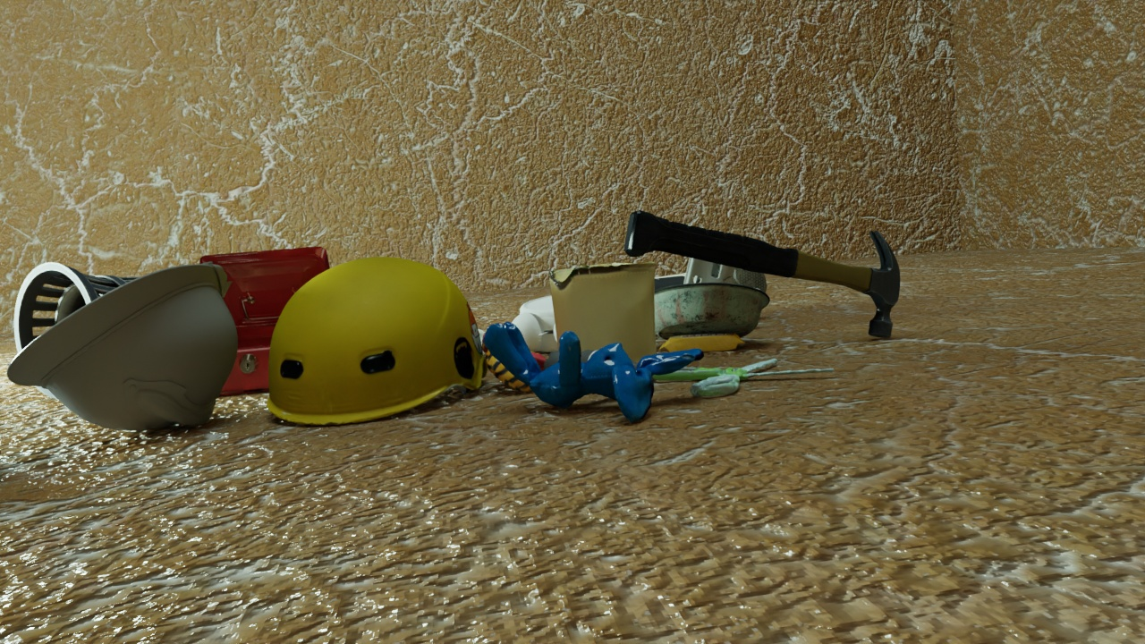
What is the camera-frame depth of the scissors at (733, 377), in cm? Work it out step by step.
Edges: (654, 379), (832, 370)
Physical size across the view ≈ 16.3 cm
Size in the image = √((832 − 654)² + (379 − 370)²) = 178 px
Focal length ≈ 820 px
Distance = focal length × physical size ÷ size in the image = 820 × 16.3 ÷ 178 = 75.1 cm
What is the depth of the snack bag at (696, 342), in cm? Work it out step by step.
Edges: (661, 344), (743, 342)
Physical size across the view ≈ 9.6 cm
Size in the image = √((743 − 661)² + (344 − 342)²) = 82 px
Distance = focal length × physical size ÷ size in the image = 820 × 9.6 ÷ 82 = 96.0 cm
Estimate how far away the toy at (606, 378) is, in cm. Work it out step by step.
Edges: (488, 328), (700, 358)
Physical size across the view ≈ 17.5 cm
Size in the image = √((700 − 488)² + (358 − 328)²) = 214 px
Distance = focal length × physical size ÷ size in the image = 820 × 17.5 ÷ 214 = 67.1 cm
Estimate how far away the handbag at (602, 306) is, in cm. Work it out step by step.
Edges: (553, 311), (654, 311)
Physical size across the view ≈ 10.4 cm
Size in the image = 654 − 553 = 101 px
Distance = focal length × physical size ÷ size in the image = 820 × 10.4 ÷ 101 = 84.4 cm
